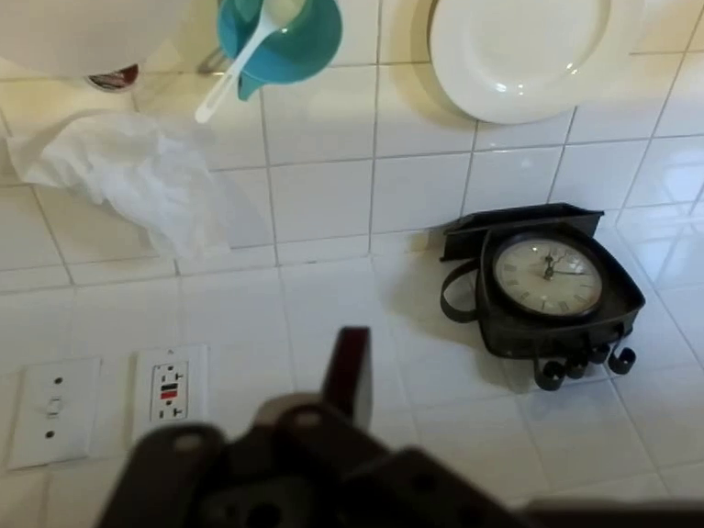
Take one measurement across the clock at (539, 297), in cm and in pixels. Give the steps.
Physical span: about 21.7 cm
Endpoints: (442, 310), (636, 286)
Span in pixels = sqrt((636 - 442)^2 + (310 - 286)^2) = 195 px
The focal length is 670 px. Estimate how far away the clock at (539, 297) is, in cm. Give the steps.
Distance from the camera = focal length * physical span / span in pixels = 670 * 21.7 / 195 = 74.6 cm
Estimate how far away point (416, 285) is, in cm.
78.0
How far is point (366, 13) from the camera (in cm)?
59.0
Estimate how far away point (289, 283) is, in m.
0.762
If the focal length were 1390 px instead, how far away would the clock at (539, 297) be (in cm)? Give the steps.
Distance from the camera = focal length * physical span / span in pixels = 1390 * 21.7 / 195 = 154.7 cm
